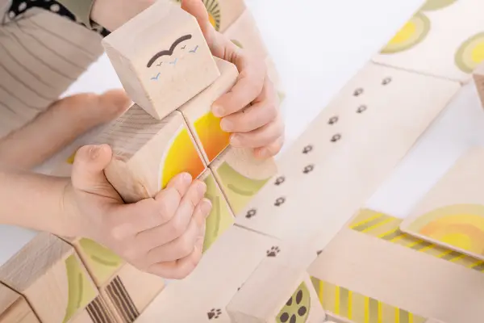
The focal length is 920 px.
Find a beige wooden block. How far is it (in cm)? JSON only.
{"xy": [347, 153], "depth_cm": 49.2}
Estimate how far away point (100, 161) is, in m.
0.377
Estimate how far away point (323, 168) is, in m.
0.489
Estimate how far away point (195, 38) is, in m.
0.372
